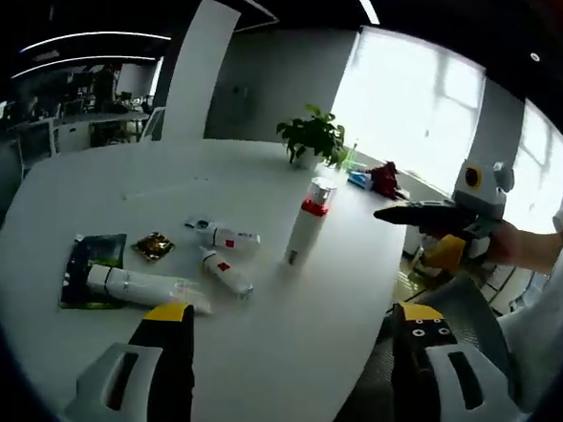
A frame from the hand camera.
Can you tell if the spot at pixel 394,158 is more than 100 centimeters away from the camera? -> Yep
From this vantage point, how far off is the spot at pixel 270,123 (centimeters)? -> 281.5 centimeters
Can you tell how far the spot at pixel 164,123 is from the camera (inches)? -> 87.6 inches
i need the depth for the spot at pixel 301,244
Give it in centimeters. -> 32.7 centimeters
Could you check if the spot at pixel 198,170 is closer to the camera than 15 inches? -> Nope
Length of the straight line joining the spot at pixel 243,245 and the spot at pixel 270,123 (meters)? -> 2.812 meters
